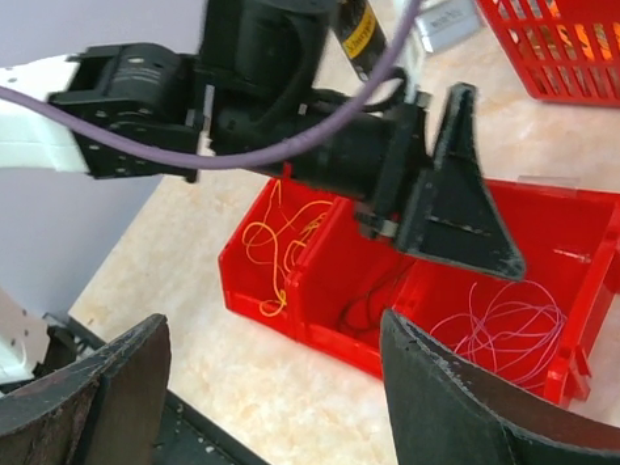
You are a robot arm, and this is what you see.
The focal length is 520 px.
Query: What's the as-the-crow-flies distance from the spot at (219, 385) to the spot at (526, 62)?
(A) 0.22m (B) 0.46m
Result: B
Query: Compare the depth of the spot at (414, 419) and the spot at (219, 385). Which is farther?
(A) the spot at (414, 419) (B) the spot at (219, 385)
Result: B
Query: Let me check the distance from the spot at (414, 419) to the spot at (502, 413).
(A) 0.05m (B) 0.03m
Result: B
